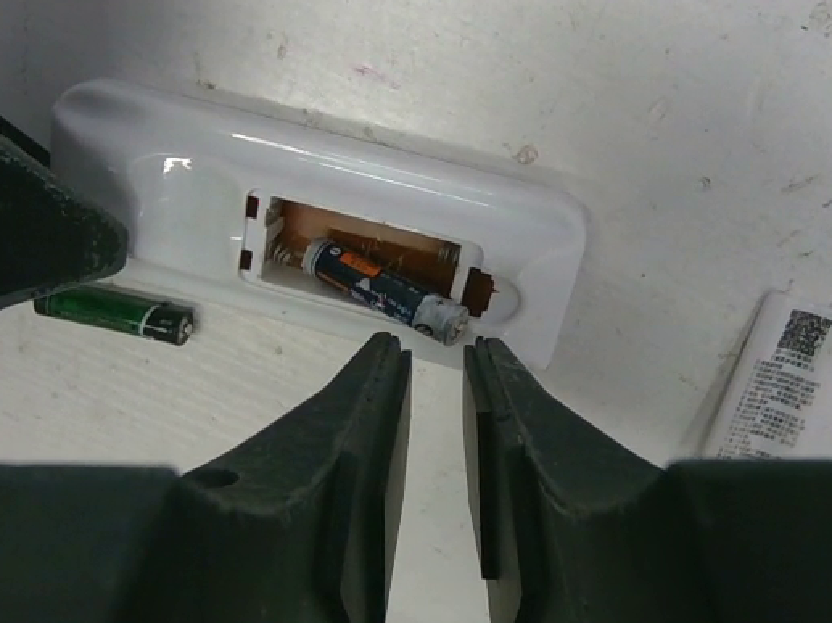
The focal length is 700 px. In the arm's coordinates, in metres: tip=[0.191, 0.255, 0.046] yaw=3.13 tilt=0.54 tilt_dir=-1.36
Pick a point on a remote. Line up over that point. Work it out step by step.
Remote: pixel (316, 229)
Where the gripper would land: (438, 332)
Offset right in the image ≈ -0.032 m
Offset up in the image ≈ 0.018 m
Image right, in the arm's axes = (cos(yaw), sin(yaw)) = (cos(3.13), sin(3.13)) = (-1.000, 0.012)
Image up, in the arm's axes = (-sin(yaw), cos(yaw)) = (-0.012, -1.000)
Move = offset right * image right + offset up * image up = -0.032 * (-1.000, 0.012) + 0.018 * (-0.012, -1.000) = (0.032, -0.018) m
Goal = tip + move = (0.191, 0.255) + (0.032, -0.018) = (0.223, 0.237) m
Length of the move = sqrt(0.032^2 + (-0.018)^2) = 0.037 m
Already lined up (within 0.02 m)? 0.037 >= 0.02, so no
